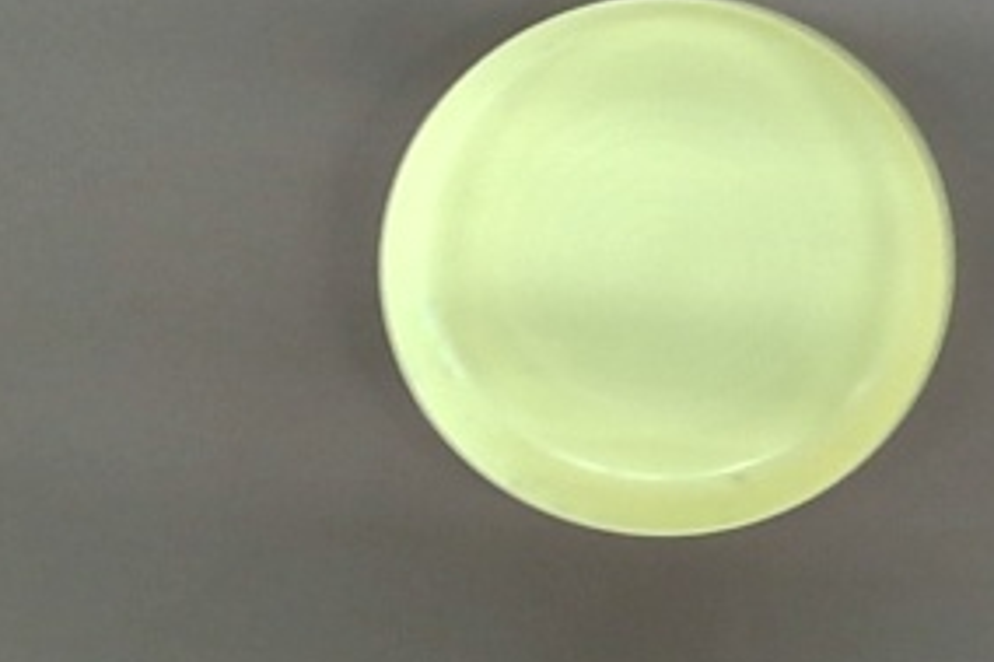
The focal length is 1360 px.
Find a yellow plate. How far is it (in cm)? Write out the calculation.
Pixel: (670, 243)
Opposite edges: (383, 266), (950, 266)
Span in pixels = 950 - 383 = 567 px
Real span ~ 18.6 cm
Depth = focal length * real span / span in pixels = 1360 * 18.6 / 567 = 44.6 cm
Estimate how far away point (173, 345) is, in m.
0.464
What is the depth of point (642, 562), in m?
0.486
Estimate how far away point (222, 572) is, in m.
0.487
